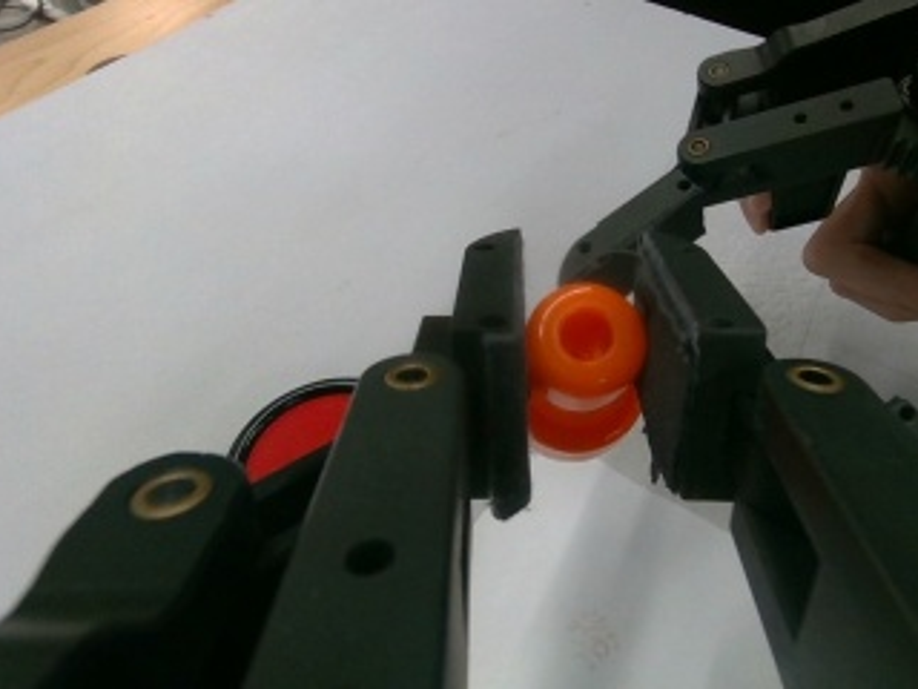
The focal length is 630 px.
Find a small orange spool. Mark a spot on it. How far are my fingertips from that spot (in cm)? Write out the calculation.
Where the fingertips would meet: pixel (564, 317), depth ≈ 10.8 cm
Small orange spool: pixel (583, 334), depth ≈ 10.5 cm
Forward = object depth - fingertip depth = 10.5 - 10.8 = -0.3 cm
Right of the fingertips ≈ 0.3 cm
Down from the fingertips ≈ 0.3 cm
Total distance = √(forward² + right² + down²) = √((-0.3)² + 0.3² + 0.3²) = 0.5 cm
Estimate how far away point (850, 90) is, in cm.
14.1
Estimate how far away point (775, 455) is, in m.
0.073
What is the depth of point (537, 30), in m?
0.401
